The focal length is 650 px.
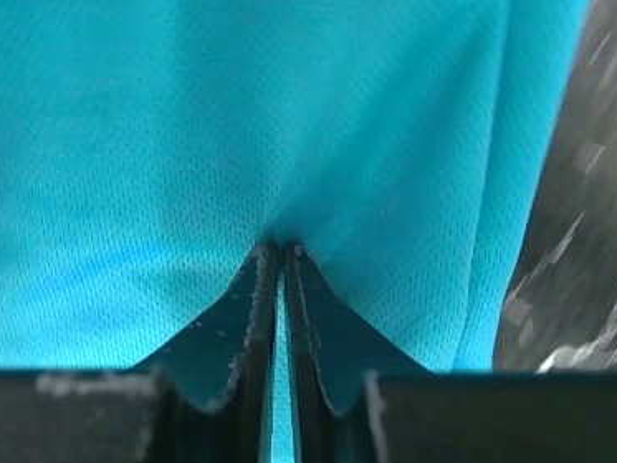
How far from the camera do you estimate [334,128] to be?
0.132 metres

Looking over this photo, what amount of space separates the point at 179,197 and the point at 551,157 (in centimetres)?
7.8

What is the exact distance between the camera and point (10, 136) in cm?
13.9

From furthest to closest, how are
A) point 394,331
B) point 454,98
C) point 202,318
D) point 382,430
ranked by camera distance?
point 394,331 → point 454,98 → point 202,318 → point 382,430

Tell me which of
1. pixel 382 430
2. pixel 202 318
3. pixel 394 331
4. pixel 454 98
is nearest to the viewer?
pixel 382 430

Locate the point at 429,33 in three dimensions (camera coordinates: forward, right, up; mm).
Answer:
(121, 23, 38)

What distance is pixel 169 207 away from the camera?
142 millimetres

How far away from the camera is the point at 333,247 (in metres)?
0.144

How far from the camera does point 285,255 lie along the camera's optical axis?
0.451 feet

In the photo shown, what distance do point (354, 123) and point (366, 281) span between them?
3.6 centimetres

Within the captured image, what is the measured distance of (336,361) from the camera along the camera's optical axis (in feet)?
0.273

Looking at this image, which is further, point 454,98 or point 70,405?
point 454,98

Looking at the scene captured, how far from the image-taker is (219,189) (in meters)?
0.140

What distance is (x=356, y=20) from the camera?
122 mm

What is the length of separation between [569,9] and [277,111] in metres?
0.058

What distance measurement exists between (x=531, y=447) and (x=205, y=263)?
0.120 metres

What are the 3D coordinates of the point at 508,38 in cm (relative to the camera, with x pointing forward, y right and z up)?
(12.0, 3.8, 3.6)

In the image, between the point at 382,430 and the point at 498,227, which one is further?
the point at 498,227

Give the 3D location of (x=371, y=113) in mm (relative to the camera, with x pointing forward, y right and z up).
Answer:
(130, 13, 24)

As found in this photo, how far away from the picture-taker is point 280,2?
12.2 cm

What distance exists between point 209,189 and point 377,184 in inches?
1.42
